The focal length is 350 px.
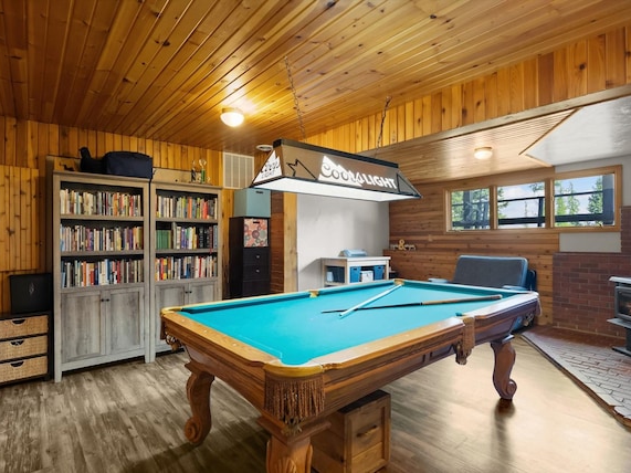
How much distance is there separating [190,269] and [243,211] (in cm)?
110

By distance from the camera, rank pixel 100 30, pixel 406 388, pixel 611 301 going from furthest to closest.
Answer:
1. pixel 611 301
2. pixel 406 388
3. pixel 100 30

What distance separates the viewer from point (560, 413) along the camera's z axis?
2570 millimetres

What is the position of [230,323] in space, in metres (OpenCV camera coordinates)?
(-0.49, 0.50, 2.00)

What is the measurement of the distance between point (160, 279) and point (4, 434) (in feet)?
5.99

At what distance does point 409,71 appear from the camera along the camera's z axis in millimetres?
2560

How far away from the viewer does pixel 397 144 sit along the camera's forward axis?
10.6 feet

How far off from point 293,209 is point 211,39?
3.10 m

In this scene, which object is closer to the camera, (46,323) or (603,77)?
(603,77)

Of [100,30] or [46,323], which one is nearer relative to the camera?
[100,30]

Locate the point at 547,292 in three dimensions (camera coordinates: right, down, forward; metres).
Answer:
(3.36, 0.81, 5.19)

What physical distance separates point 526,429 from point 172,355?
3.36 m

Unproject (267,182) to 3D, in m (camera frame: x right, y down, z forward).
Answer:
(-0.30, -0.33, 2.17)

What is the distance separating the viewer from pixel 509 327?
266 cm

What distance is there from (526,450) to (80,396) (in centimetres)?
329

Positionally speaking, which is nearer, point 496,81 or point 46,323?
point 496,81

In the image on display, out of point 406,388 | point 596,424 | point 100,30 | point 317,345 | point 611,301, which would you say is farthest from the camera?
point 611,301

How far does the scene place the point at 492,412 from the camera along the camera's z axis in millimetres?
2586

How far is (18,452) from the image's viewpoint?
2.07 metres

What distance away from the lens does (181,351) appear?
4.02 meters

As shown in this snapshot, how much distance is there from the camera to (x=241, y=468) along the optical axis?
1952mm

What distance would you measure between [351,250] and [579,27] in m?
4.31

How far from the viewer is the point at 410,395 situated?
290 cm
